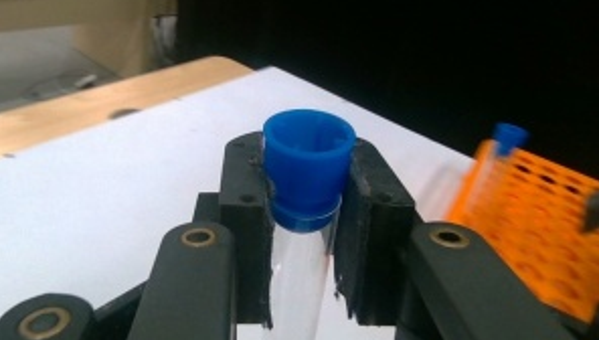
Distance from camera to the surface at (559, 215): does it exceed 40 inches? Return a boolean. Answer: False
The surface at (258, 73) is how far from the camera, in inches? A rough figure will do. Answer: Roughly 24 inches.
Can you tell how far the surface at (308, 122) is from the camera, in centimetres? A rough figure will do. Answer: 10 centimetres from the camera.
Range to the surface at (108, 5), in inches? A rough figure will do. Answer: Around 64 inches.
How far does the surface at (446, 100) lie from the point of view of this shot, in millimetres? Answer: 1162 millimetres from the camera.
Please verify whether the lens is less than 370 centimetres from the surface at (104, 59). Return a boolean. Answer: True
